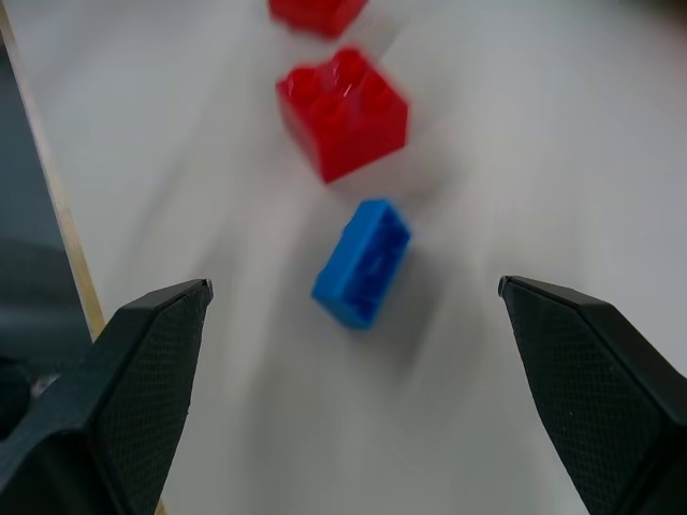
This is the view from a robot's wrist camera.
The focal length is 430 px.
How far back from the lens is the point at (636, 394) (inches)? ~2.4 in
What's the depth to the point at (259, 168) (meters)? ~0.155 m
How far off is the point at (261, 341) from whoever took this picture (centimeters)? ~12.5 cm
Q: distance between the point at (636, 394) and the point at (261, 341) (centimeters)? ~9.3 cm
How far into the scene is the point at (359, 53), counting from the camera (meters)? ~0.143 m
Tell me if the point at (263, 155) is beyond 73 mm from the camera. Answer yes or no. Yes
